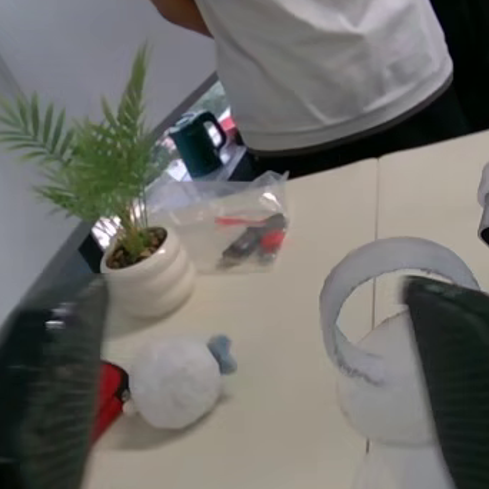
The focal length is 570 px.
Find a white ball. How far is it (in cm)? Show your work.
Position in the image: (176, 379)
Edges: (130, 384), (220, 384)
Apparent size = 220 - 130 = 90 px
Physical size: about 7.5 cm
Depth = focal length * physical size / apparent size = 570 * 7.5 / 90 = 47.5 cm
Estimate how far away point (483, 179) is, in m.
0.179
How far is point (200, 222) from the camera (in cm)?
71.6
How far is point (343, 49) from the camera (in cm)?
85.0
